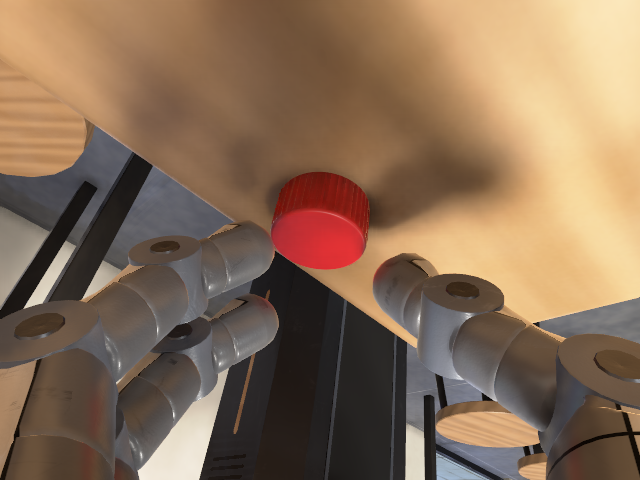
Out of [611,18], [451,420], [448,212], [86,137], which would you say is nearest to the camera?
[611,18]

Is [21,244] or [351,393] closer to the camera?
[351,393]

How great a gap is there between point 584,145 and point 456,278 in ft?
0.162

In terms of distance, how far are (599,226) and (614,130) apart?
3.7 cm

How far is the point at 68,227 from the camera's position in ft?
3.969

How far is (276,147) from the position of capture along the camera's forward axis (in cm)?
13.0

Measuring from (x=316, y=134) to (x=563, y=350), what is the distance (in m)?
0.080

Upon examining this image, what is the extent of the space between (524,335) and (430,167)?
58 millimetres

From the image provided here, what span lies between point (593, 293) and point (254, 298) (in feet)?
0.412

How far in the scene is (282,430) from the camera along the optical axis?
1.738 ft

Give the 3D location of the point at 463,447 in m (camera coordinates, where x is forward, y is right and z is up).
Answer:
(2.834, 0.910, -1.316)

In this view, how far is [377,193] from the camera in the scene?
14.0 cm

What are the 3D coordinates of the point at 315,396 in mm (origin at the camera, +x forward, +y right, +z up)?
(557, -6, -195)

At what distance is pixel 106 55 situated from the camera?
114 mm

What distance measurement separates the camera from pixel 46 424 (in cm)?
5.4

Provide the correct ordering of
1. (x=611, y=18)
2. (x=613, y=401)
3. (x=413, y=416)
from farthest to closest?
(x=413, y=416)
(x=611, y=18)
(x=613, y=401)

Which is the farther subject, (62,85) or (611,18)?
(62,85)

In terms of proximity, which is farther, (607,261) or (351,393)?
(351,393)

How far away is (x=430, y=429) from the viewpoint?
211.6cm

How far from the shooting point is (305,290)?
25.63 inches

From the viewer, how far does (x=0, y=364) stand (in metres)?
0.065

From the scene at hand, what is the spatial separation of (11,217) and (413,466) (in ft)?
7.530

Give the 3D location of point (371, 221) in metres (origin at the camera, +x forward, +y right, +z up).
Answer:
(0.150, 0.017, 0.006)
